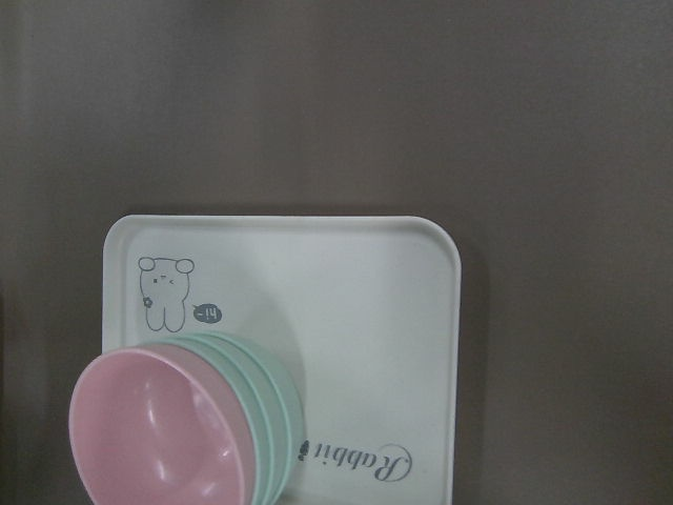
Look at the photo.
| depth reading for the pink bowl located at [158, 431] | 34.7 cm |
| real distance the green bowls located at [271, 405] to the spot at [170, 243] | 17.4 cm |
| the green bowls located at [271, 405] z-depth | 31.0 cm |
